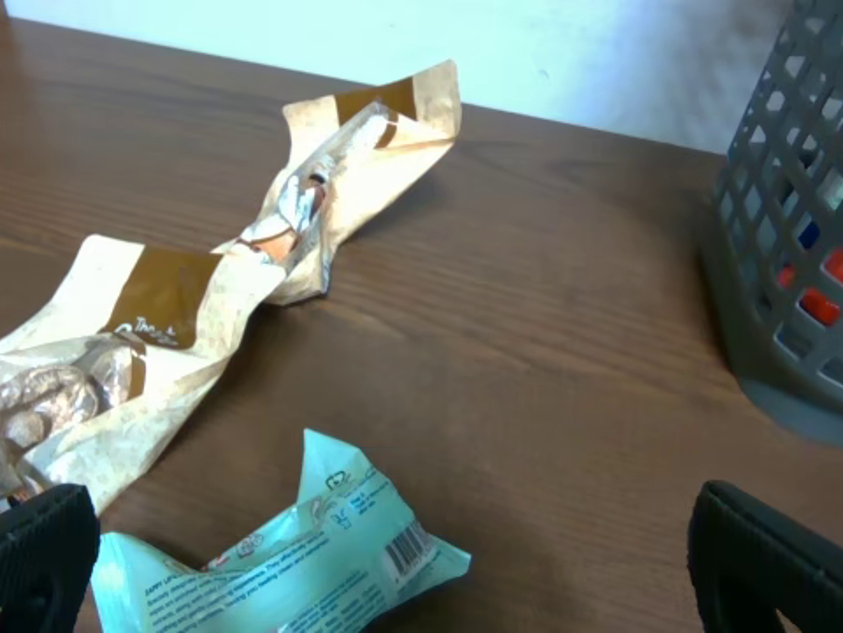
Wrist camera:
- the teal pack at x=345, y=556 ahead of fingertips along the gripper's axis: 6.4 centimeters
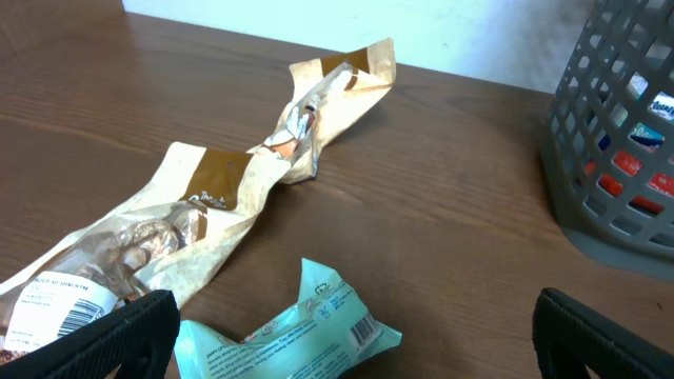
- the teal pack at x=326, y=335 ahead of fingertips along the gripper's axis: 6.3 centimeters
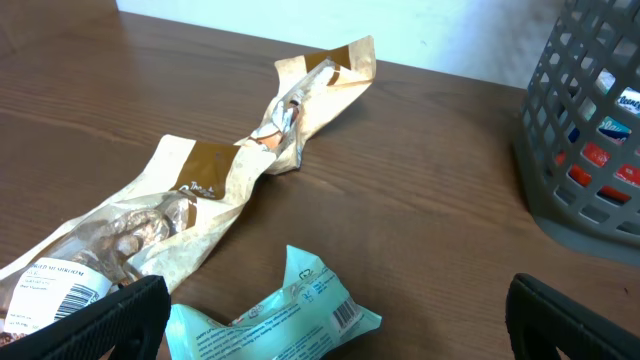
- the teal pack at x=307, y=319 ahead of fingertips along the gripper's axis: 6.2 centimeters
